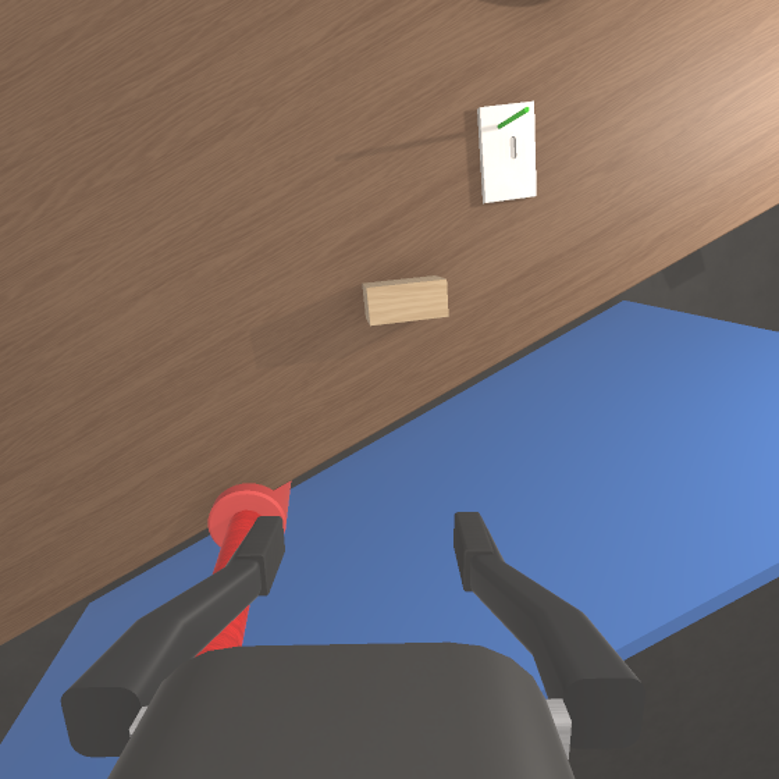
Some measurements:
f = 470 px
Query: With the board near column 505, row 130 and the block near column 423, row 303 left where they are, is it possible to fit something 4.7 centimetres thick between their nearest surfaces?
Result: Yes
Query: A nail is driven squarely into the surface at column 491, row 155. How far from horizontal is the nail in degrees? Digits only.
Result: 90
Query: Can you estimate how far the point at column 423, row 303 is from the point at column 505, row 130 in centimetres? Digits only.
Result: 19.3
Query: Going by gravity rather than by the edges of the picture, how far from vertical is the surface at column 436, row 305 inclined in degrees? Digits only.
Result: 90
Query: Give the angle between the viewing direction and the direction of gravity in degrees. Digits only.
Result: 20
